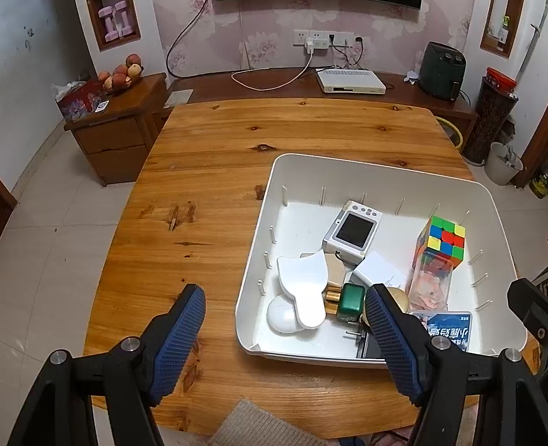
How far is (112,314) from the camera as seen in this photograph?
301mm

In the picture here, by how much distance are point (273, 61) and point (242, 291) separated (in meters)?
1.463

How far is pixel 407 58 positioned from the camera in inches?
49.31

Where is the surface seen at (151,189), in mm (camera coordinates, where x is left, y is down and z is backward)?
(211, -56, -430)

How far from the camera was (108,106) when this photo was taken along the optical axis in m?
1.041

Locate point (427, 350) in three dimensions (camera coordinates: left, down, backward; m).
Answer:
(-0.048, 0.040, -0.069)

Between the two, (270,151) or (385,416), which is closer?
(385,416)

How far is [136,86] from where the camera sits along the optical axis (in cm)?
113.9

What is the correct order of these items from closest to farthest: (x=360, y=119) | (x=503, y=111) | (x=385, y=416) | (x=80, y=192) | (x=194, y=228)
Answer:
1. (x=385, y=416)
2. (x=194, y=228)
3. (x=360, y=119)
4. (x=503, y=111)
5. (x=80, y=192)

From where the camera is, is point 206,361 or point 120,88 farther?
point 120,88

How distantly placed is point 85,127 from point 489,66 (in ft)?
7.602

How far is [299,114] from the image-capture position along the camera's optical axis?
21.62 inches

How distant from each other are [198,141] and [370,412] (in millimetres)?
521

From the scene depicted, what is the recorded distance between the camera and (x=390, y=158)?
459 millimetres

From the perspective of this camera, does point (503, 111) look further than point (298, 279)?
Yes

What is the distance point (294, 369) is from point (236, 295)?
0.112 m

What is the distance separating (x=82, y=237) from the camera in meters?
1.165

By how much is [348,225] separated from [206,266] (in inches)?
7.49

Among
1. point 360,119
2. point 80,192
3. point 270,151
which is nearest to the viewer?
point 270,151

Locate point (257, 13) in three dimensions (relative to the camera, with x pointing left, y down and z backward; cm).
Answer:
(9.6, -107.3, -109.7)

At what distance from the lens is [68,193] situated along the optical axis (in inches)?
53.92

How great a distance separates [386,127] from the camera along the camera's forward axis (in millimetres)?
521

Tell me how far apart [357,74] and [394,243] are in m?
1.209
